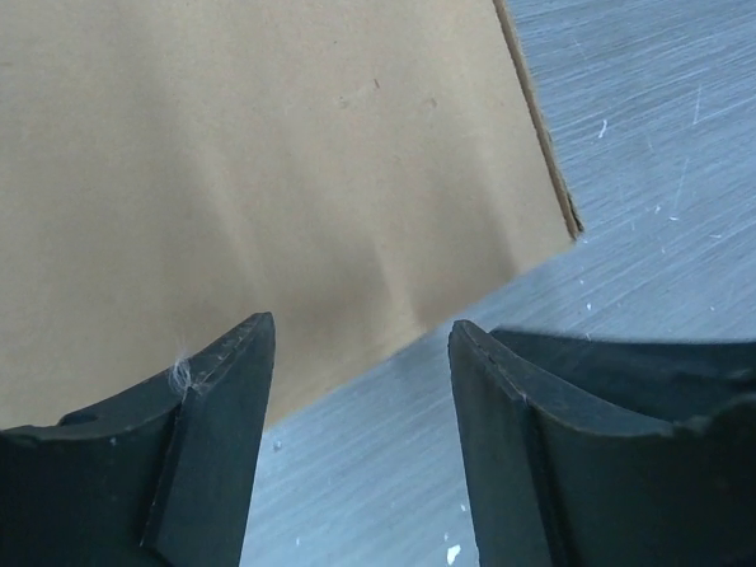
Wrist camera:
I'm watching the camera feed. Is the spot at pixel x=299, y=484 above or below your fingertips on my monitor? In the picture, the spot at pixel x=299, y=484 is below the fingertips.
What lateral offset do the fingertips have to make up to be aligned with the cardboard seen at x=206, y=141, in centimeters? It comes to 4.9 cm left.
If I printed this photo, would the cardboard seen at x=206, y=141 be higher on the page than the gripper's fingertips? Yes.
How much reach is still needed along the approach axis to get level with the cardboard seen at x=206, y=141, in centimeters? About 5.1 cm along the axis.
